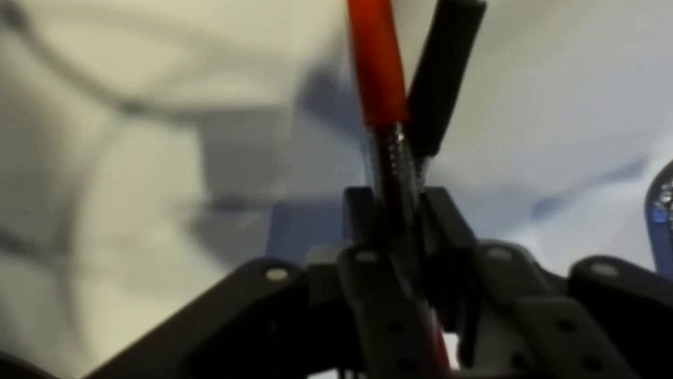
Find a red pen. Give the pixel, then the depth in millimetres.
377,42, 141mm

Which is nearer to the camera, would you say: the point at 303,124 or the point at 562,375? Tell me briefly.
The nearer one is the point at 562,375.

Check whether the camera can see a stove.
no

